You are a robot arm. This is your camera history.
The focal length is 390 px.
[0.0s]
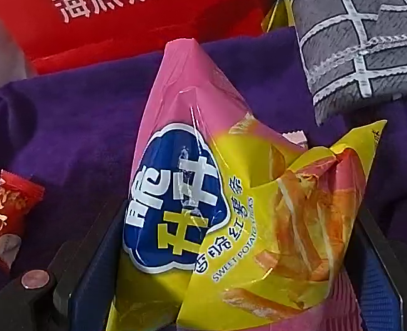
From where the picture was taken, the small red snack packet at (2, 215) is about 24 cm away.
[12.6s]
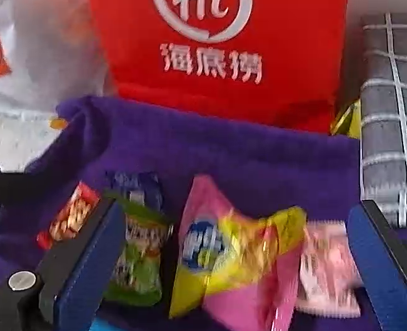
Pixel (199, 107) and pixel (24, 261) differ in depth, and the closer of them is pixel (24, 261).
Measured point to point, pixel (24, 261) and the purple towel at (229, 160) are 21 cm apart.
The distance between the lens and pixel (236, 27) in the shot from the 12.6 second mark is 29 cm.
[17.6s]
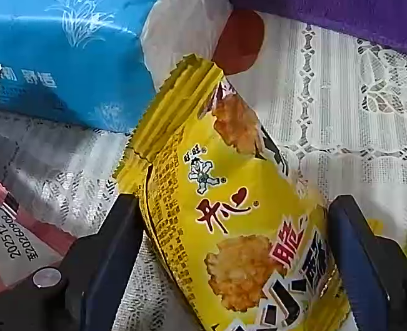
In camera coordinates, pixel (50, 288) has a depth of 8 cm.
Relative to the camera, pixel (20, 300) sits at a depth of 7 cm.
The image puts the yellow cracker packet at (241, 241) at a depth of 9 cm.
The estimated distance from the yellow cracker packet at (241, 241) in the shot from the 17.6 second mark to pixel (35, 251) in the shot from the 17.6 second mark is 7 cm.
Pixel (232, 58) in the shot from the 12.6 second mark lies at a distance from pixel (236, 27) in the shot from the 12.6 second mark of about 3 cm.
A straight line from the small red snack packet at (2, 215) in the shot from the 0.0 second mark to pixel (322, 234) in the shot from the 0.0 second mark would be 23 cm long.
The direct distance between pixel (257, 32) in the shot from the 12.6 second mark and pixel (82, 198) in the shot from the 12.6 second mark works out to 20 cm.
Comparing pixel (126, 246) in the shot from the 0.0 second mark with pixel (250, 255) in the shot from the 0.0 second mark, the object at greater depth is pixel (126, 246) in the shot from the 0.0 second mark.
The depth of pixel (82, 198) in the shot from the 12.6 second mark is 33 cm.
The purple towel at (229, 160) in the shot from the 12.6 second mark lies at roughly 36 cm from the camera.
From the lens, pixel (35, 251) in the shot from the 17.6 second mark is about 12 cm away.
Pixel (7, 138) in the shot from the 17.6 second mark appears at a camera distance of 17 cm.
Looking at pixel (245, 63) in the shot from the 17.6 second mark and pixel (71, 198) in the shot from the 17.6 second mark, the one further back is pixel (245, 63) in the shot from the 17.6 second mark.
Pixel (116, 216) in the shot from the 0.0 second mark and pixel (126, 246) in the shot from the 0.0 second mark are 1 cm apart.
